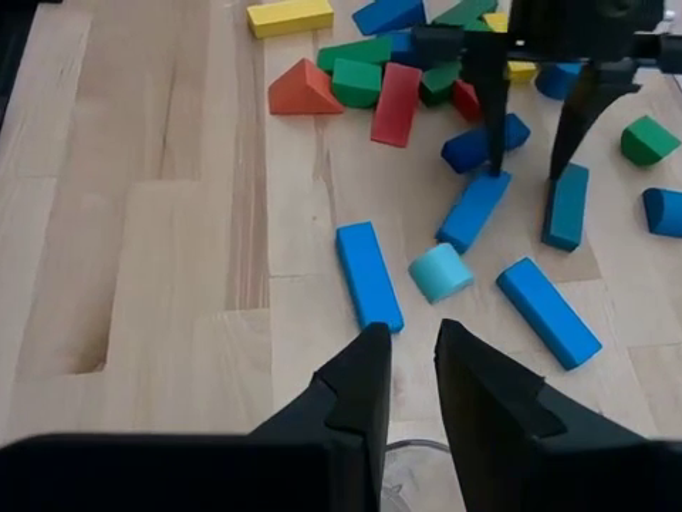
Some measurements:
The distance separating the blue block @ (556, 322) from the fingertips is 22 cm.
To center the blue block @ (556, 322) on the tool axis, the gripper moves 11 cm right and 9 cm down.
